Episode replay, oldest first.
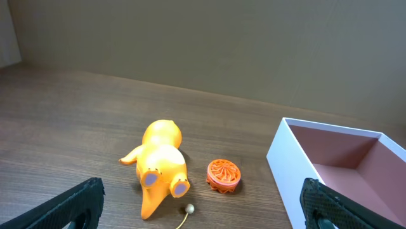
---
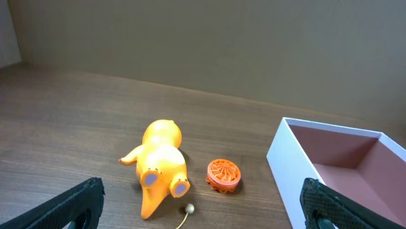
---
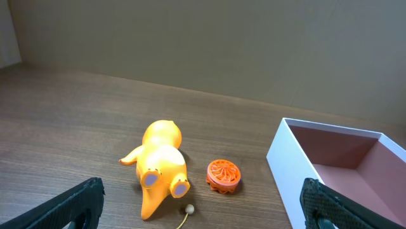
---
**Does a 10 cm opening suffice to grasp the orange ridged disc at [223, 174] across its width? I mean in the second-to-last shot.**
Yep

